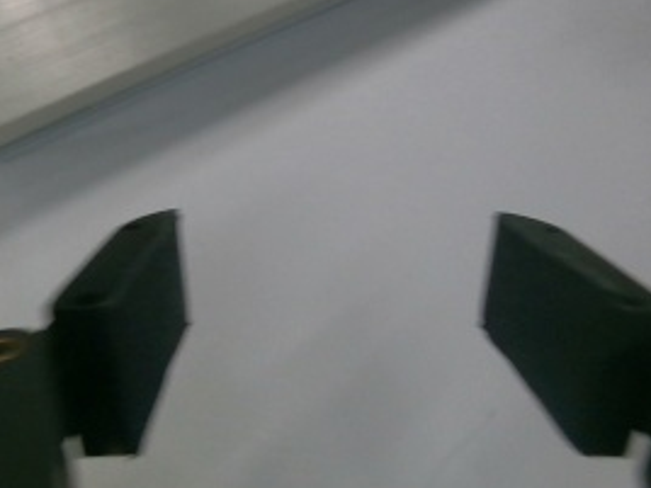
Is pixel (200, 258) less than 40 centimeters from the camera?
Yes
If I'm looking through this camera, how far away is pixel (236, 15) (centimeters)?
26.2 centimeters.
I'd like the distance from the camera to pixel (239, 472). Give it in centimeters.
The depth is 15.0 centimeters.
